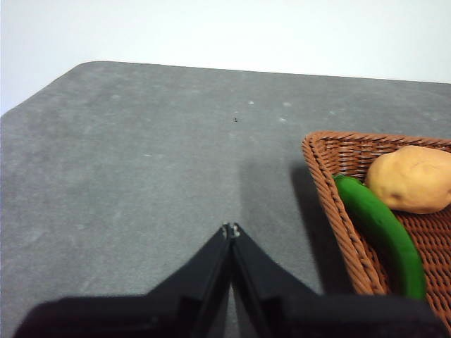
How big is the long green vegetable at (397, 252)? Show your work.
Physical span ≈ 12.3 cm
Edge pixels: (347, 176), (425, 295)
Apparent span = √((425 - 347)² + (295 - 176)²) = 142 px
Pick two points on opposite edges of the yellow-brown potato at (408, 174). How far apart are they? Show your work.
Physical span ≈ 6.4 cm
Edge pixels: (408, 146), (408, 211)
Apparent span = 211 - 146 = 65 px
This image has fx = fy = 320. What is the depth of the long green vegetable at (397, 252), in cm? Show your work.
Distance from the camera = focal length × physical span / apparent span = 320 × 12.3 / 142 = 27.7 cm
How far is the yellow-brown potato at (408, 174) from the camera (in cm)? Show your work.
Distance from the camera = focal length × physical span / apparent span = 320 × 6.4 / 65 = 31.5 cm
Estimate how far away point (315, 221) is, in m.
0.327
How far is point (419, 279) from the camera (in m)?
0.234
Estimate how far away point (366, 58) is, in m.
0.750
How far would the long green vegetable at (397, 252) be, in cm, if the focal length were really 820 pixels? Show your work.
Distance from the camera = focal length × physical span / apparent span = 820 × 12.3 / 142 = 71.0 cm
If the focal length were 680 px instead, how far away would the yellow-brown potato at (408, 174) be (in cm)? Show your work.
Distance from the camera = focal length × physical span / apparent span = 680 × 6.4 / 65 = 67.0 cm
